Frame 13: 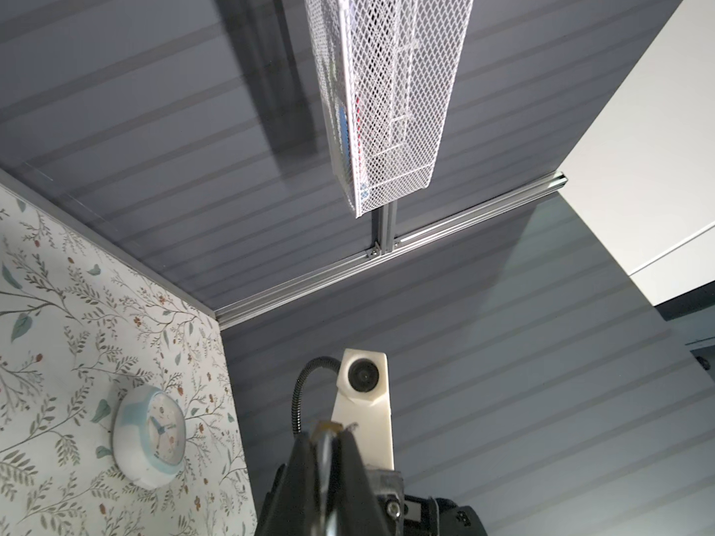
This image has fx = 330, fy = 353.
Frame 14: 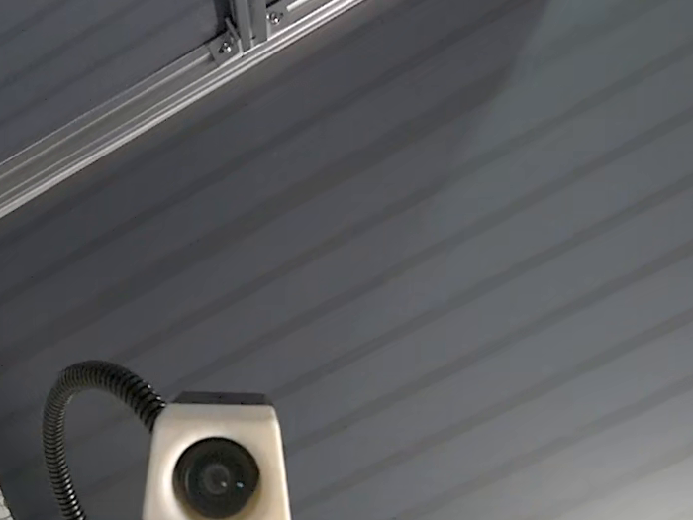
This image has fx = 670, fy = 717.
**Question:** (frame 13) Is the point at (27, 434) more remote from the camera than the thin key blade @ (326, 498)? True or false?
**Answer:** true

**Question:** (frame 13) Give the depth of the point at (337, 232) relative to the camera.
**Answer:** 73.1 cm

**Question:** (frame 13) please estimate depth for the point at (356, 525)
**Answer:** 6.4 cm

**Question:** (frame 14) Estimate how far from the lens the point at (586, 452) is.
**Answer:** 74.0 cm

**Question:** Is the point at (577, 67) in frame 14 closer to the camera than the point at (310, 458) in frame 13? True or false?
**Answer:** false

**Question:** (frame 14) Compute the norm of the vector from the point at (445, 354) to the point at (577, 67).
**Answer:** 30.8 cm

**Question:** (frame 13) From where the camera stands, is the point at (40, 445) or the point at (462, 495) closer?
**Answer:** the point at (40, 445)

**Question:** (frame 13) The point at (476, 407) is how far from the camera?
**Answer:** 74.2 cm

